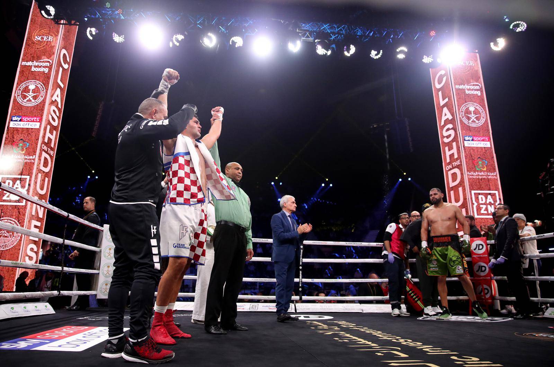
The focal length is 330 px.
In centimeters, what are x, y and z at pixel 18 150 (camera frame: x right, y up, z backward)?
(-464, 59, -588)

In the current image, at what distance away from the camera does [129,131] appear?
179 cm

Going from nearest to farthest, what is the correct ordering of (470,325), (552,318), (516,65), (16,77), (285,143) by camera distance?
(470,325) → (552,318) → (16,77) → (516,65) → (285,143)

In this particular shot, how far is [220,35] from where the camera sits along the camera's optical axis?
275 inches

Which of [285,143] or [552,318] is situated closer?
[552,318]

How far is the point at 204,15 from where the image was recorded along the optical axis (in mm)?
6742

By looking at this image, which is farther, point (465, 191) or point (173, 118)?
point (465, 191)

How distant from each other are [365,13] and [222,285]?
6.34 metres

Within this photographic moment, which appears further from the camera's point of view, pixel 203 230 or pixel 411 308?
pixel 411 308

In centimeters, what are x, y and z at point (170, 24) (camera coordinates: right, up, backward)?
(-220, 329, -674)

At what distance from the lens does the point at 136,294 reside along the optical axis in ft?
5.28

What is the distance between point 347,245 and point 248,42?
4887mm

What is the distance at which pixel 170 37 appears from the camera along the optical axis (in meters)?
6.82

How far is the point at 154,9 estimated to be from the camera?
648 cm

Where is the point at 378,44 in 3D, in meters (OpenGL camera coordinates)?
(2.23, 3.08, -7.20)

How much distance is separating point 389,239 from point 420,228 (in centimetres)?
46

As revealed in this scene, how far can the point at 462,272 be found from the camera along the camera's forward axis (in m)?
4.01

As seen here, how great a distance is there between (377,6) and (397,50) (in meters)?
1.09

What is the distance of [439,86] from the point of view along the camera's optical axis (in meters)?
7.27

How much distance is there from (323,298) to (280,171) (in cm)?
1153

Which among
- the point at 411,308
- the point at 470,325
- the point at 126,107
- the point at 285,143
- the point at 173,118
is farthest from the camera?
the point at 285,143

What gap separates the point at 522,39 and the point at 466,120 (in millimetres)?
2092

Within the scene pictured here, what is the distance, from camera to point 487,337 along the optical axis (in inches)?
92.4
